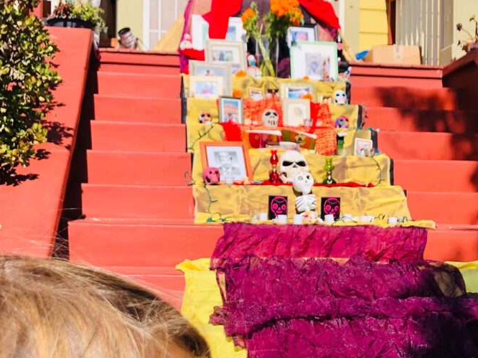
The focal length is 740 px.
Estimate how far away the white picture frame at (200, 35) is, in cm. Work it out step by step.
Edge pixels: (198, 14), (200, 50)
True size ≈ 33.2 cm
Size in the image = √((200 - 198)² + (50 - 14)²) = 36 px
Depth = focal length · true size / size in the image = 740 · 33.2 / 36 = 682.4 cm
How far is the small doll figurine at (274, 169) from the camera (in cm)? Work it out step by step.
Edge pixels: (270, 149), (275, 185)
True size ≈ 24.8 cm
Size in the image = √((275 - 270)² + (185 - 149)²) = 36 px
Depth = focal length · true size / size in the image = 740 · 24.8 / 36 = 509.8 cm
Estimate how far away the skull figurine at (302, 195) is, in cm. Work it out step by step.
Edge pixels: (301, 171), (307, 214)
True size ≈ 27.8 cm
Size in the image = √((307 - 301)² + (214 - 171)²) = 43 px
Depth = focal length · true size / size in the image = 740 · 27.8 / 43 = 478.4 cm
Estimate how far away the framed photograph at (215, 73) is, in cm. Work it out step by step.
Edge pixels: (189, 75), (233, 75)
True size ≈ 36.6 cm
Size in the image = 233 - 189 = 44 px
Depth = focal length · true size / size in the image = 740 · 36.6 / 44 = 615.5 cm
